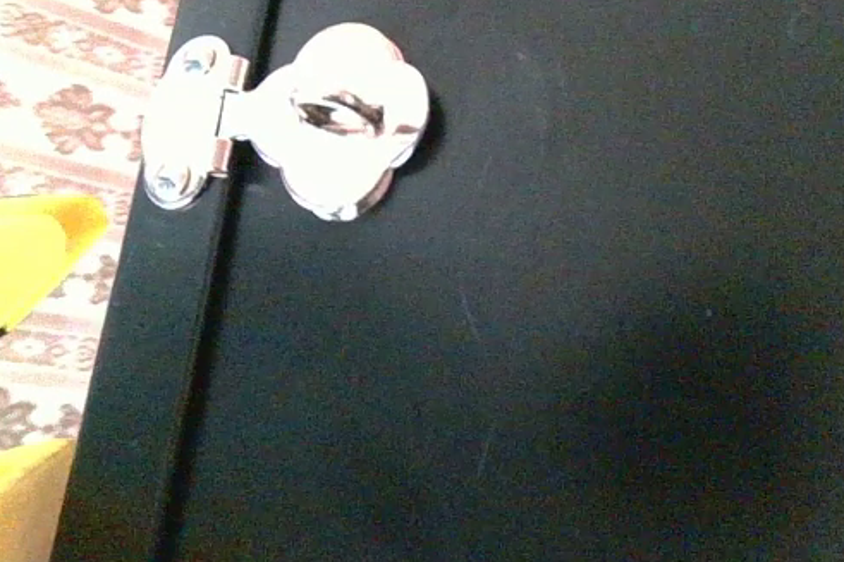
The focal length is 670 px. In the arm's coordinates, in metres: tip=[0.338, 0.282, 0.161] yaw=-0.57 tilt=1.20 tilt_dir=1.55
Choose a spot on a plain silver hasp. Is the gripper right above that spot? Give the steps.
Plain silver hasp: at (294, 121)
Where the gripper would land: (436, 466)
Error right in the picture ~ 0.021 m (measured in the arm's xy plane; from this camera angle, the point appears left of the landing spot)
Error up in the picture ~ 0.032 m
Picture right, in the arm's axes = (cos(yaw), sin(yaw)) = (cos(-0.57), sin(-0.57)) = (0.842, -0.540)
Picture up, in the arm's axes = (-sin(yaw), cos(yaw)) = (0.540, 0.842)
Move = error right * picture right + error up * picture up = 0.021 * (0.842, -0.540) + 0.032 * (0.540, 0.842) = (0.035, 0.016) m
Target = tip + move = (0.338, 0.282) + (0.035, 0.016) = (0.373, 0.298) m
Length of the move = sqrt(0.035**2 + 0.016**2) = 0.038 m
Lined up (within 0.02 m)? 0.038 >= 0.02, so no
